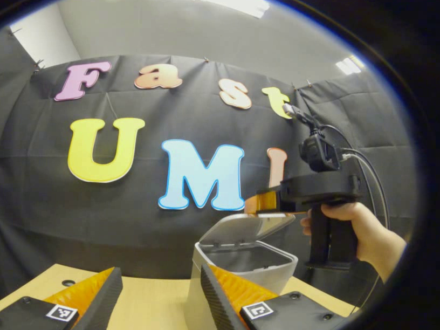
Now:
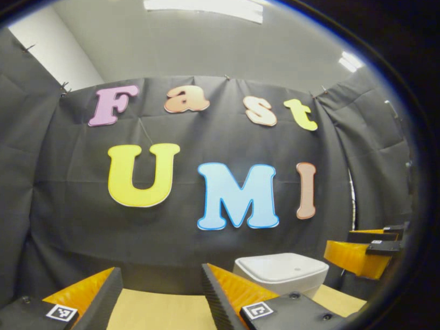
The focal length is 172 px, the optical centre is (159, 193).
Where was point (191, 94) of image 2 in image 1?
[164, 72]
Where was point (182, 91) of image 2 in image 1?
[155, 69]
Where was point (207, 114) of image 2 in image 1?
[179, 91]
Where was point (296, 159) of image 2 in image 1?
[268, 144]
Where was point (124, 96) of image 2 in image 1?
[95, 71]
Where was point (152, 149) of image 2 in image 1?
[116, 123]
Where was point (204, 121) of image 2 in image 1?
[174, 98]
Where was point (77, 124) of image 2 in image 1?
[44, 99]
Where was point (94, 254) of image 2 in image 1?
[53, 233]
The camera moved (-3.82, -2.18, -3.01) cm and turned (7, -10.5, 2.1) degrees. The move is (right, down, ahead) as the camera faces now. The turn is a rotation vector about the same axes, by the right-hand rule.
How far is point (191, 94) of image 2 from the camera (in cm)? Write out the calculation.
In image 1: (164, 72)
Lens distortion: too large to triangulate
Depth by eye ~ 81.4 cm
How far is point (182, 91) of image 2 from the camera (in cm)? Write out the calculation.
In image 1: (155, 69)
Lens distortion: too large to triangulate
Depth by eye ~ 82.8 cm
